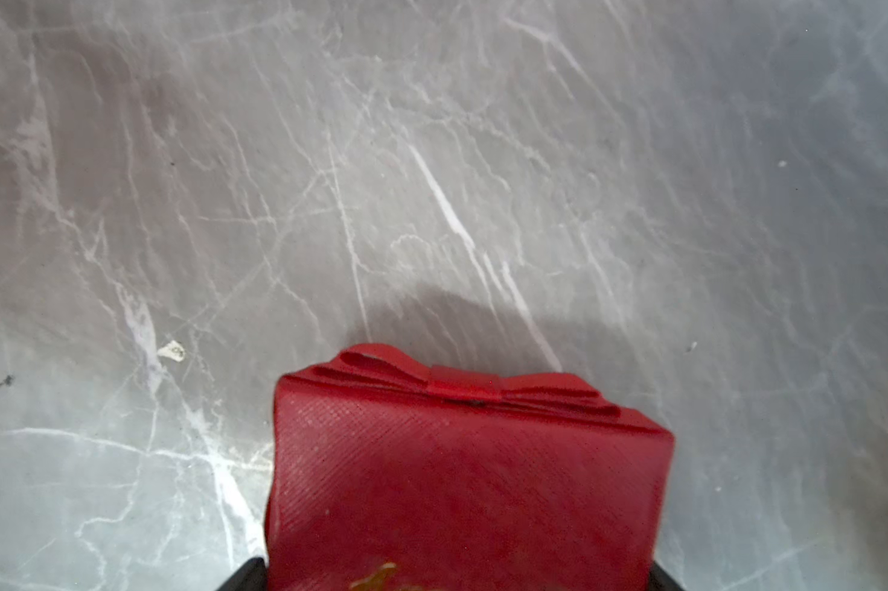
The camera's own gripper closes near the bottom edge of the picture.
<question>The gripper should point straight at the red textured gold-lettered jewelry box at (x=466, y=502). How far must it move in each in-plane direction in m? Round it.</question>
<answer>right: 0.00 meters, up: 0.02 meters</answer>
